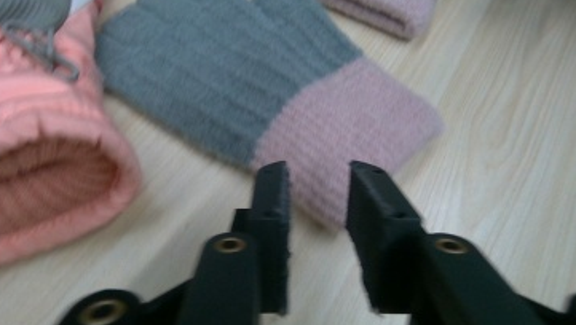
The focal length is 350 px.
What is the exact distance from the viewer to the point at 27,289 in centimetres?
11.9

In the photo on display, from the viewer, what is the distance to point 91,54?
0.455 feet

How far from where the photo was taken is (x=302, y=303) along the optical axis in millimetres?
131

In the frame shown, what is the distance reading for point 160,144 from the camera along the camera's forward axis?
0.15 metres

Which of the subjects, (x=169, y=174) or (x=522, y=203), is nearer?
(x=169, y=174)

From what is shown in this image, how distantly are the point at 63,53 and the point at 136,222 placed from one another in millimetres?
67

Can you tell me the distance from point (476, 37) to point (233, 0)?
14.9 centimetres

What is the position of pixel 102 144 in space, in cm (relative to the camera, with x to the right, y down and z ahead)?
(-5.5, -0.5, 10.2)

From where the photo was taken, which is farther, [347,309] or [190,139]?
[190,139]

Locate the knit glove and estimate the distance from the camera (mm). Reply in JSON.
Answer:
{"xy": [270, 97], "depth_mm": 153}

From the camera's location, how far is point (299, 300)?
0.13m

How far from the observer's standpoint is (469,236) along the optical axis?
15.4cm

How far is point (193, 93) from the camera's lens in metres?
0.15

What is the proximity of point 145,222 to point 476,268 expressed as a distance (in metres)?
0.12

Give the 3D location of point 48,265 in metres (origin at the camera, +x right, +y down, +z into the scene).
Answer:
(-0.086, 0.037, 0.123)

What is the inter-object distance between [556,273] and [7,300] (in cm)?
21.9

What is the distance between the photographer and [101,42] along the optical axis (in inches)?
6.25
